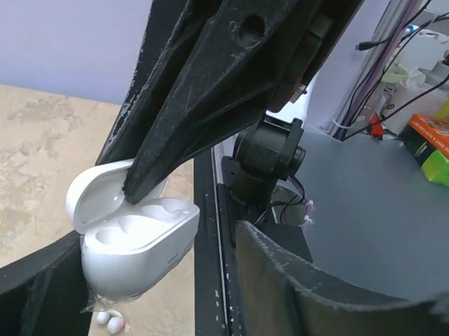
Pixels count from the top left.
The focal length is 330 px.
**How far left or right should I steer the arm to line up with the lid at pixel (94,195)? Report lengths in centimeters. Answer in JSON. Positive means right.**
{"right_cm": -2.5}

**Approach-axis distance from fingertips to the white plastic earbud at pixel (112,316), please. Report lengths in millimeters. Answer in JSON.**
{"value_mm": 34}

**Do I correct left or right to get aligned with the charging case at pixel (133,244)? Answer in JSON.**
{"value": "left"}

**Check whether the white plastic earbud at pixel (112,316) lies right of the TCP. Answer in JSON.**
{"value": false}

